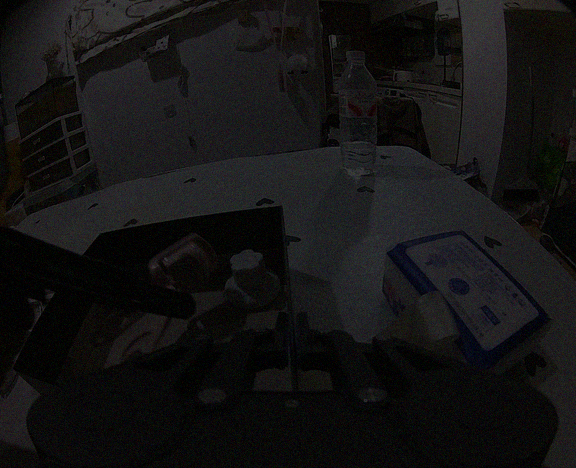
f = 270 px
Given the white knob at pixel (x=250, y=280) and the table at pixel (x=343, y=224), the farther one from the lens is the table.
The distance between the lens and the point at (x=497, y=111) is 1082 mm.
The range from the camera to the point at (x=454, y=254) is 175 mm.
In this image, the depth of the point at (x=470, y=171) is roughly 1370 mm.
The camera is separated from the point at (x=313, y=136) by 1160 mm.
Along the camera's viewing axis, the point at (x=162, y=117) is 1044 mm out.
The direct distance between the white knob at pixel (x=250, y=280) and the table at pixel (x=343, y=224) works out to 157 mm.
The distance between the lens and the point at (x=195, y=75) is 966 mm.
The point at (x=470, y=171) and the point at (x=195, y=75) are 1583 mm apart.
